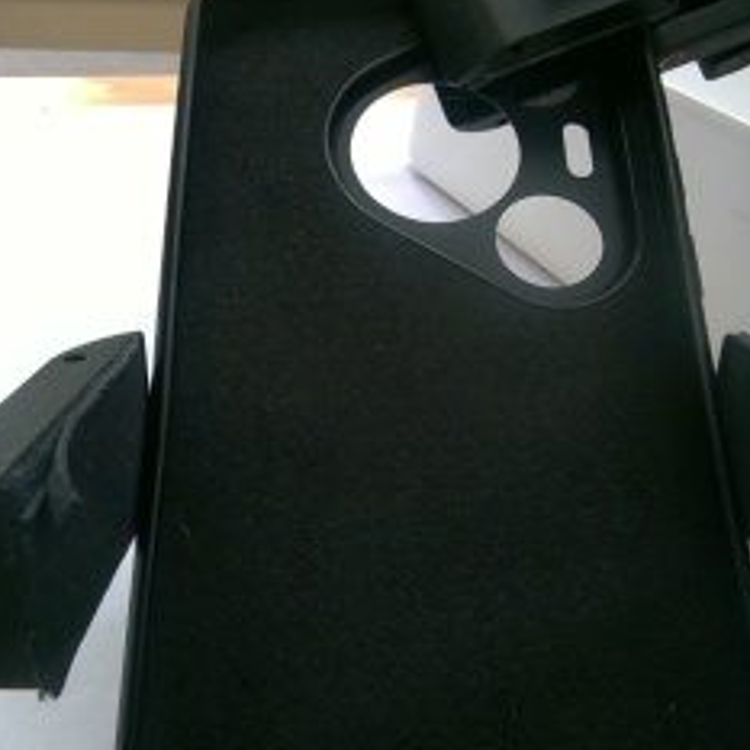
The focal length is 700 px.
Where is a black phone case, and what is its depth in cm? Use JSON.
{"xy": [445, 564], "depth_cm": 8.9}
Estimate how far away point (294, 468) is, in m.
0.092
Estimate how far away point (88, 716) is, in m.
0.142
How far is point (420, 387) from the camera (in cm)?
9.4
